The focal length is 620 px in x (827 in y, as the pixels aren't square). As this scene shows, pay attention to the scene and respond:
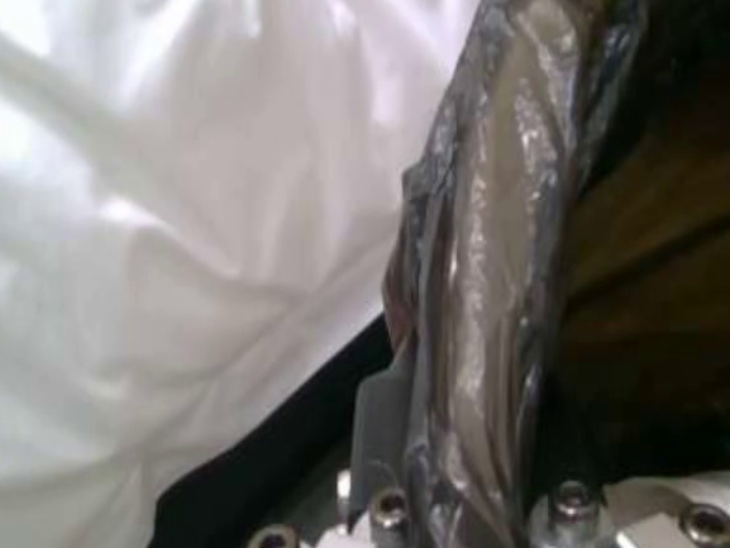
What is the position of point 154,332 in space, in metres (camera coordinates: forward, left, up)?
(0.267, 0.090, -0.019)

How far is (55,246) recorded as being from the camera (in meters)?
0.238

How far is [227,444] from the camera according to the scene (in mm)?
329

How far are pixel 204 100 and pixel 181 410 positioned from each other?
0.109 metres

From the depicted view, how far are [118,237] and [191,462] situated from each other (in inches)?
4.32

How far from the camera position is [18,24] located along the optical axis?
22.7 cm

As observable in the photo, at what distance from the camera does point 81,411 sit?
0.257 meters

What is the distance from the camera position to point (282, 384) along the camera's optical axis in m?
0.334

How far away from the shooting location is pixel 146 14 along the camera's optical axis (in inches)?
9.70

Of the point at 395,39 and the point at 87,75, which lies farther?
the point at 395,39

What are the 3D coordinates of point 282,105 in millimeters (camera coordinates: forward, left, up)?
(277, 36, 54)

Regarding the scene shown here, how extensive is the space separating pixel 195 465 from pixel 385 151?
15.6 centimetres

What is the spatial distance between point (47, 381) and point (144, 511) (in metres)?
0.087

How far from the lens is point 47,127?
23.3 centimetres

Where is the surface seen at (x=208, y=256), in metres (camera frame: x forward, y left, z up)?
(0.272, 0.068, 0.005)

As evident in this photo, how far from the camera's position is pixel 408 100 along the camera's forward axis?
0.997ft

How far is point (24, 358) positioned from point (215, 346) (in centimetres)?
7.9

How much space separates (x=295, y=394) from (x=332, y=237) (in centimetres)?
8.2

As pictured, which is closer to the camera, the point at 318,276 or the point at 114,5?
the point at 114,5

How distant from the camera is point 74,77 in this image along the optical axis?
0.236 metres
